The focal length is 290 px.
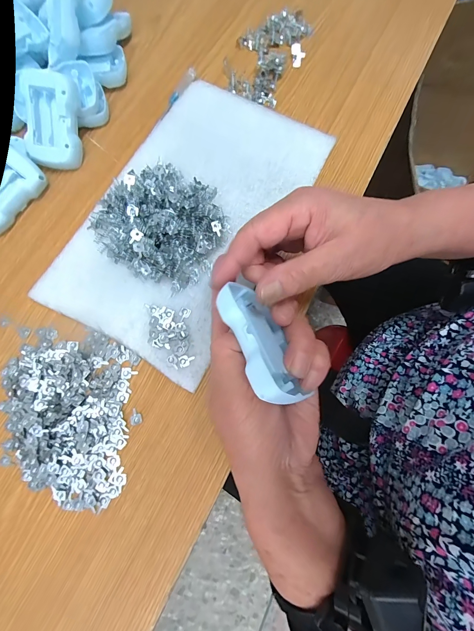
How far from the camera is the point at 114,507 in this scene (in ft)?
0.778

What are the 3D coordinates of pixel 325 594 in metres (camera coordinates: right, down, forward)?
(0.056, 0.177, 0.182)

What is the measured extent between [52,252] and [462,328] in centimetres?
40.2

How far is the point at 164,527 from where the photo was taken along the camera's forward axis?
9.22 inches

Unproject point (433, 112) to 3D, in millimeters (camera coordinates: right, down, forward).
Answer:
(659, -681, 960)

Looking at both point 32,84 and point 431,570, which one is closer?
point 431,570

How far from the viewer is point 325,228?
18.8 cm

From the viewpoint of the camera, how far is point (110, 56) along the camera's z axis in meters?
0.344

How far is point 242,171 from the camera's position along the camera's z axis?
0.313m

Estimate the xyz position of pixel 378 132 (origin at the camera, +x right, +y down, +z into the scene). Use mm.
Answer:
(163, -210, 330)

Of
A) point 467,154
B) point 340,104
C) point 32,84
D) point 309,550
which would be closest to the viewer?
point 309,550

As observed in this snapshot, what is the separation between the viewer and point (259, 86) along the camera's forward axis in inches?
13.41

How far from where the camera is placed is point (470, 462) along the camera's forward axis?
17.9 centimetres

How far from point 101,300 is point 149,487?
0.172 meters

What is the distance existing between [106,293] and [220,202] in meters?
0.146

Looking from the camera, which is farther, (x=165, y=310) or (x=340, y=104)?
(x=340, y=104)

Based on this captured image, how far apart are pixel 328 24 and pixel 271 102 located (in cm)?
14.9

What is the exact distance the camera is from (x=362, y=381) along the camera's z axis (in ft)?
1.043

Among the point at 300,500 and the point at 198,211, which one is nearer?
the point at 300,500

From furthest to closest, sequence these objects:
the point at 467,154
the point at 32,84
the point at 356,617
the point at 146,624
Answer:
the point at 467,154, the point at 32,84, the point at 146,624, the point at 356,617

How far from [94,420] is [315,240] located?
0.235 meters

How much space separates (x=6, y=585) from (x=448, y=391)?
0.379 meters

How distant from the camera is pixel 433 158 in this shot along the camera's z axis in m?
1.116
